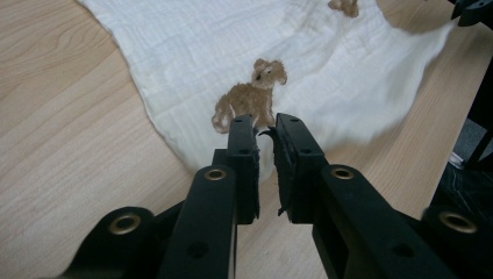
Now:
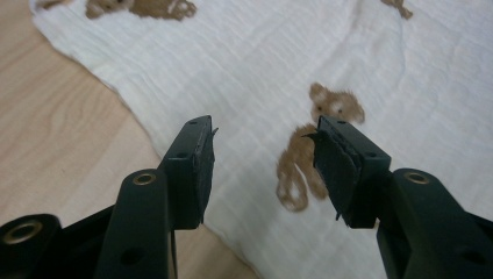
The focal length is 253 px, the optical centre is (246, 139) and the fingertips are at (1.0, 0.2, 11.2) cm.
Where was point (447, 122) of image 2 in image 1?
[342, 96]
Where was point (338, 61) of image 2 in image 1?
[281, 46]
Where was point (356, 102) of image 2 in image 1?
[282, 69]
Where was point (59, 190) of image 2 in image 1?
[59, 83]
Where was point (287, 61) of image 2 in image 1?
[244, 41]
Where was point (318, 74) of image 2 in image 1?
[263, 55]
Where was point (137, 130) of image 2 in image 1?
[121, 59]
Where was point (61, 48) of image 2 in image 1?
out of view
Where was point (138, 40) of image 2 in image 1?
[137, 4]
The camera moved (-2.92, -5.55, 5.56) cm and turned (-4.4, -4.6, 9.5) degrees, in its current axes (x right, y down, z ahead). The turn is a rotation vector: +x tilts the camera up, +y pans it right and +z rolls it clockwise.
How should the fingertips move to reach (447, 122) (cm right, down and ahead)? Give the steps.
In image 1: (342, 96)
Lens distortion: small
Without the rotation = (342, 96) rotated by (4.4, 4.6, -9.5) degrees = (357, 56)
Disparity in x = 357 - 447 = -90 px
Pixels from centre = 357 - 246 = 111 px
Depth = (focal length × move right - pixels from centre × move ahead) / disparity = (253 × (-2.92) - 111 × 5.56) / (-90) = (-738.76 - 617.16) / (-90) = -1355.92 / (-90) = 15.1 cm
Right of the camera = (x - centre x) × depth / focal length = (447 - 246) × 15.1 / 253 = 12.0 cm
Down from the camera = (y - centre y) × depth / focal length = (122 - 139) × 15.1 / 253 = -1.0 cm
Offset = (right, down, depth) - fingertips = (12.0, -1.0, 15.1) - (1.0, 0.2, 11.2) = (11.0, -1.2, 3.9) cm
If I closed now, would that point be between the fingertips? no
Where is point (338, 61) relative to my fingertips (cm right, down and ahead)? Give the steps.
In image 1: (281, 46)
Lens distortion: small
Without the rotation = (281, 46) rotated by (4.4, 4.6, -9.5) degrees = (285, 16)
Disparity in x = 285 - 338 = -53 px
Pixels from centre = 285 - 246 = 39 px
Depth = (focal length × move right - pixels from centre × move ahead) / disparity = (253 × (-2.92) - 39 × 5.56) / (-53) = (-738.76 - 216.84) / (-53) = -955.6 / (-53) = 18.0 cm
Right of the camera = (x - centre x) × depth / focal length = (338 - 246) × 18.0 / 253 = 6.5 cm
Down from the camera = (y - centre y) × depth / focal length = (61 - 139) × 18.0 / 253 = -5.5 cm
Offset = (right, down, depth) - fingertips = (6.5, -5.5, 18.0) - (1.0, 0.2, 11.2) = (5.5, -5.7, 6.8) cm
If I closed now, would that point be between the fingertips? no
